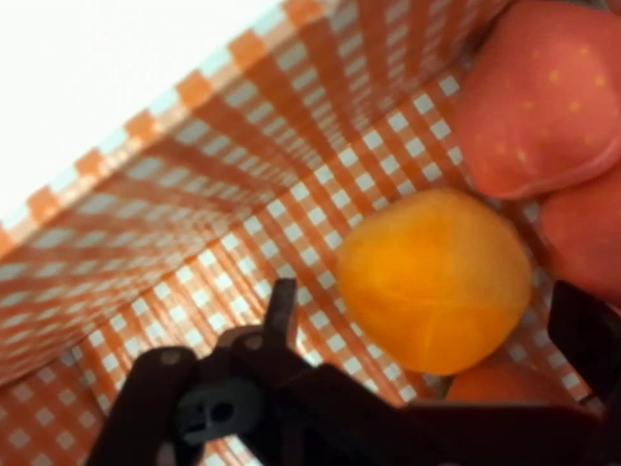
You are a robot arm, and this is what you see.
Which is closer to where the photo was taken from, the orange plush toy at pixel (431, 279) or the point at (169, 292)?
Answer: Pretty sure it's the orange plush toy at pixel (431, 279).
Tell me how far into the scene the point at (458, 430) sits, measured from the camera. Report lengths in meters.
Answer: Its depth is about 0.088m.
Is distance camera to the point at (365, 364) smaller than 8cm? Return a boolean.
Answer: false
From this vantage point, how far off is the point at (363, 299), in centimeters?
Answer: 15.1cm.
